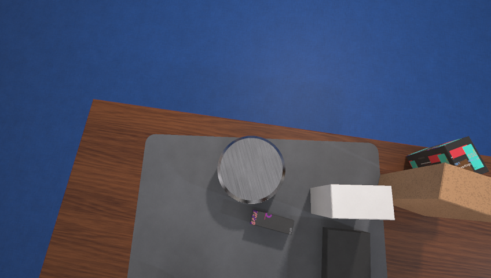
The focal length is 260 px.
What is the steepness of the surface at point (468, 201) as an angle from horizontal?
approx. 0°

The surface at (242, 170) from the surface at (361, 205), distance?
approx. 0.137 m

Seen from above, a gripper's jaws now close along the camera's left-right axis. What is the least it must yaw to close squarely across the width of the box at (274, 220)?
approx. 72°

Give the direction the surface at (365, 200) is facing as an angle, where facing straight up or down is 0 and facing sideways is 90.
approx. 0°

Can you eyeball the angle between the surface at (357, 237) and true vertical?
approx. 90°

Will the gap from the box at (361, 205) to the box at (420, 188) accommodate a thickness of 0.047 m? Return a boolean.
false

